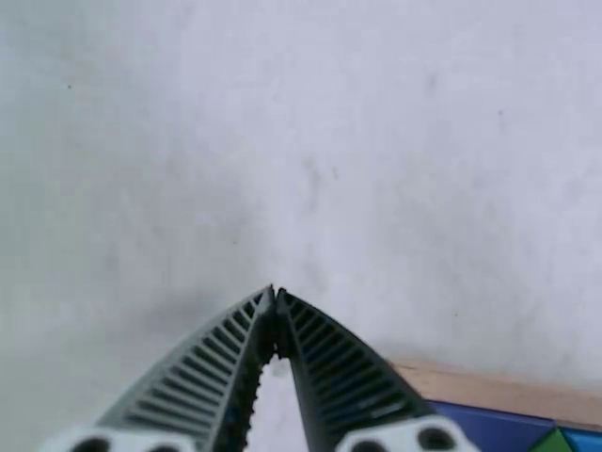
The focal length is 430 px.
* **depth to pixel (415,88):** 14.1 centimeters.
* **distance pixel (226,76) to pixel (472,278):** 10.3 centimeters.
* **pixel (226,76) camera distance:** 13.2 centimeters.
* **camera range to pixel (472,278):** 14.2 centimeters.
* **pixel (143,149) camera depth:** 12.9 centimeters.
